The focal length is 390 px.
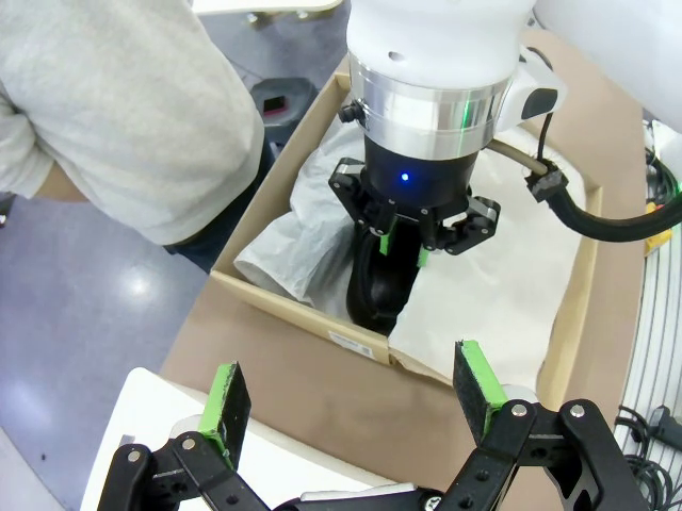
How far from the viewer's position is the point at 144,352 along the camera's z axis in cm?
156.3

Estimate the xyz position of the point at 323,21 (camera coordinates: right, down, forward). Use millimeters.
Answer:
(-116, -1508, 2119)

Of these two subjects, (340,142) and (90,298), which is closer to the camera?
(340,142)

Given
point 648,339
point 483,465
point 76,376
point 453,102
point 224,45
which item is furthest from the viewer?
point 224,45

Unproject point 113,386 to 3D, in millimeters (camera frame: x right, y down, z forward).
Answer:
(-1066, 588, 1526)

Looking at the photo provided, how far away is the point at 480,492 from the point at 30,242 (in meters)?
2.84

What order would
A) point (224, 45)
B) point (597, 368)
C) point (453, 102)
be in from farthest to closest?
point (224, 45) → point (597, 368) → point (453, 102)

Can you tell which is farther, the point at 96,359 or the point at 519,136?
the point at 96,359

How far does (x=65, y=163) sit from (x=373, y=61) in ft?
1.79

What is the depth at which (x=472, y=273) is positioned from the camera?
1.284ft

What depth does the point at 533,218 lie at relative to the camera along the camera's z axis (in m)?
0.43

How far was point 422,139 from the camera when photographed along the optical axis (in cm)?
19.2

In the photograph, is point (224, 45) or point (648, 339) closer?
point (648, 339)

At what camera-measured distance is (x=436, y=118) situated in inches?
7.02

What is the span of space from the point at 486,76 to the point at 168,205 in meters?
0.58

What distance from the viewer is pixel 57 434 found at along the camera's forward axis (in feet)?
4.83

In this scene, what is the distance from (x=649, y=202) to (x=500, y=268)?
46.8cm

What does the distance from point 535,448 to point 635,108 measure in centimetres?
78.1

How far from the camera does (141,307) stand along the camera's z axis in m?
1.65

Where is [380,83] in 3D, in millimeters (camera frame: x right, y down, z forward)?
(19, -85, 172)

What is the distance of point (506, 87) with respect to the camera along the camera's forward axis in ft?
0.56

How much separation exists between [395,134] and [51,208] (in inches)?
106.35

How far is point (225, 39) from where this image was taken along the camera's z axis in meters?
2.21
